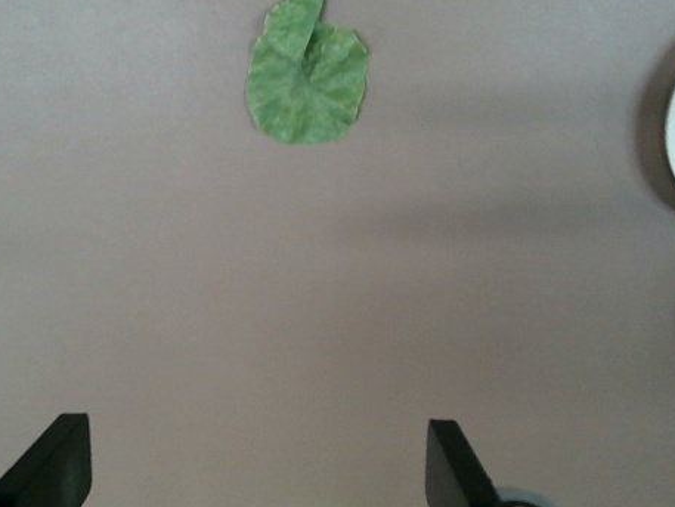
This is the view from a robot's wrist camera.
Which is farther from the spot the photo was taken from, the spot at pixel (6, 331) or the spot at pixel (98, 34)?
The spot at pixel (6, 331).
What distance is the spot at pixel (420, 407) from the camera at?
61.0 centimeters.
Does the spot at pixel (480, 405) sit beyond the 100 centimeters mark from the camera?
No.
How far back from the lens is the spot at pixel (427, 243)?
55.6 centimeters.
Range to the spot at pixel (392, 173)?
53.2 centimeters.
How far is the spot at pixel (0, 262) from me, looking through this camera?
53.2 centimeters.
